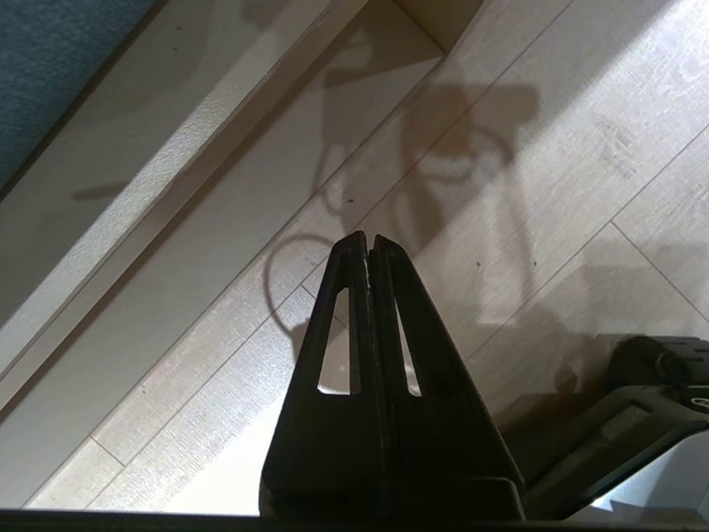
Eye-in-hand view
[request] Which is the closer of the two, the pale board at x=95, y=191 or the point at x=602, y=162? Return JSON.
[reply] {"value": "pale board at x=95, y=191"}
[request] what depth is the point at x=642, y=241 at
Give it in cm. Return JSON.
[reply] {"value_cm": 55.1}
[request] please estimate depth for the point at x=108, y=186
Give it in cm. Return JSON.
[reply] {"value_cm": 10.5}
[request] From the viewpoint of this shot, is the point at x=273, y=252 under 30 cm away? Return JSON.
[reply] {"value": false}
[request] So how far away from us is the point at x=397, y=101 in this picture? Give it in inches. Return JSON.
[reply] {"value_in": 17.5}
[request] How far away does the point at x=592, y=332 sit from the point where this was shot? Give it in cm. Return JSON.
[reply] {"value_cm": 56.3}
